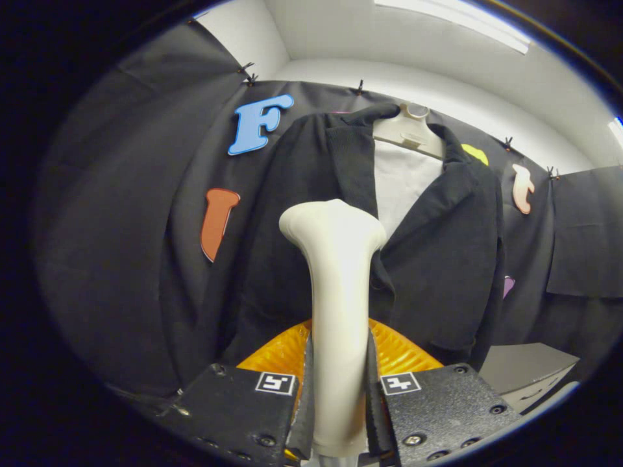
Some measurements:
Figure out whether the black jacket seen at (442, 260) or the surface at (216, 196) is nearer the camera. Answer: The black jacket seen at (442, 260).
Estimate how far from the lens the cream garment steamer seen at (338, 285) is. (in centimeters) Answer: Roughly 11.4 cm.
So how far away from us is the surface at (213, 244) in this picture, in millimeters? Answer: Roughly 679 mm.
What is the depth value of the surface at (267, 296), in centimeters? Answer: Roughly 22.9 cm.
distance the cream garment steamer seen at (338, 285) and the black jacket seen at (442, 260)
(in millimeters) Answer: Roughly 185 mm.
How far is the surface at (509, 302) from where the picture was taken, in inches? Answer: Roughly 22.5 in.
